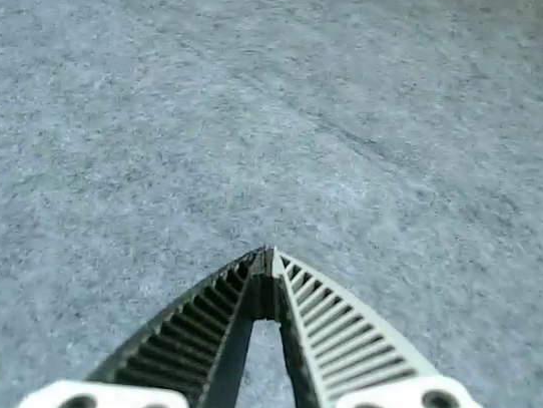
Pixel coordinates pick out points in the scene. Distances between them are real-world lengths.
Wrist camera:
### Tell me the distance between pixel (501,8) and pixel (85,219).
230 mm

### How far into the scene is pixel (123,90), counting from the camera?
203 mm

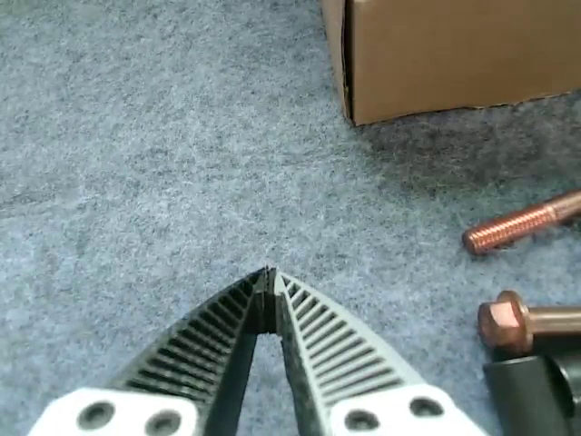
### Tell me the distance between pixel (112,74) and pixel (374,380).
158 mm

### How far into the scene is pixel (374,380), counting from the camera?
83 mm

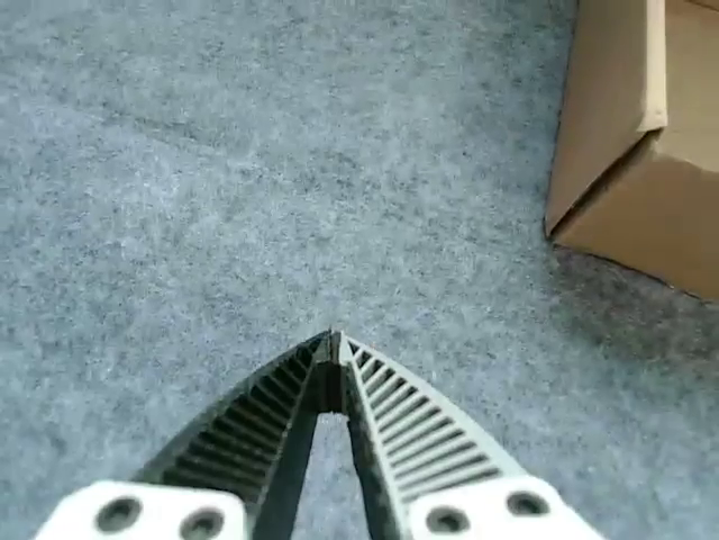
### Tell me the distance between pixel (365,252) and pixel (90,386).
89 mm

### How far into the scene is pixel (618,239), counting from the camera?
173 mm

